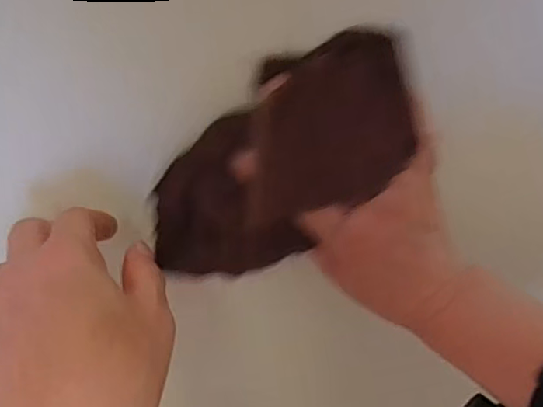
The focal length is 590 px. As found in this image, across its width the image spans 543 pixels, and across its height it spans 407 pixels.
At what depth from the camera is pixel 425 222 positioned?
331mm

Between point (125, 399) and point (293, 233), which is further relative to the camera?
point (293, 233)

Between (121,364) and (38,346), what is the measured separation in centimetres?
3.9

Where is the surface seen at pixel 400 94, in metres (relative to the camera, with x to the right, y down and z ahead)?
(0.064, -0.054, 0.296)

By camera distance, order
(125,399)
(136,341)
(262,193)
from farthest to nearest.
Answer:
(262,193)
(136,341)
(125,399)

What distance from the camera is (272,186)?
0.298 meters

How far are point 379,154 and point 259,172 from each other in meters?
0.062

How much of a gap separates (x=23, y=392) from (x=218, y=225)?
13.5cm

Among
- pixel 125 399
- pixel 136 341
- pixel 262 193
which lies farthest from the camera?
pixel 262 193

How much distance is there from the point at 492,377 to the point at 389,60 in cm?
18.2

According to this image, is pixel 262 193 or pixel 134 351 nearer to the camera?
pixel 134 351

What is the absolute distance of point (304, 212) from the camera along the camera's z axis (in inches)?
12.10

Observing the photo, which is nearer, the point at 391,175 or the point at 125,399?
the point at 125,399

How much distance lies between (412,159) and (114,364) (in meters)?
0.189

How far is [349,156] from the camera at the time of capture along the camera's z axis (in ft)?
0.986

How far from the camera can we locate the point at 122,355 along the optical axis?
0.679ft

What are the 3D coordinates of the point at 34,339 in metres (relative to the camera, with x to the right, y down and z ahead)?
(-0.091, 0.052, 0.221)

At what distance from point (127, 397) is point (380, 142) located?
176 mm

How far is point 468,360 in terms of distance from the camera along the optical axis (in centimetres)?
33.4

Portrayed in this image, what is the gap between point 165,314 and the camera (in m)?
0.248

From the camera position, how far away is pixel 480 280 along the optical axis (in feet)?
1.079

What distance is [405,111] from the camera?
0.301 m

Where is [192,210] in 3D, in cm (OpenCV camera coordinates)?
(-4.3, 0.4, 31.7)
